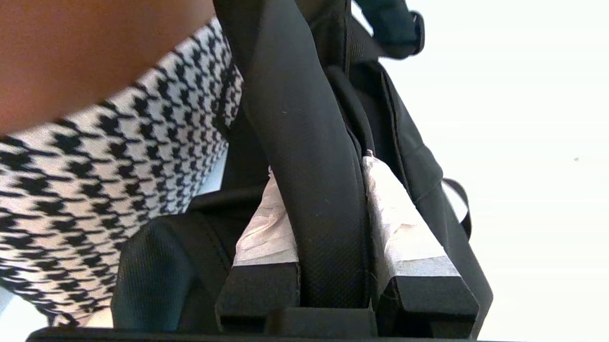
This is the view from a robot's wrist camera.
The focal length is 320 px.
<question>The spot at [503, 216] or the spot at [582, 146]: which one is nearer the camera?</question>
<answer>The spot at [503, 216] is the nearer one.</answer>
<question>Taking depth into account, what's the distance between the spot at [42, 35] and the spot at [582, 146]?</question>
<answer>Looks like 77.7 cm.</answer>
<question>distance camera the spot at [58, 203]</question>
<answer>17.7 cm or so.</answer>
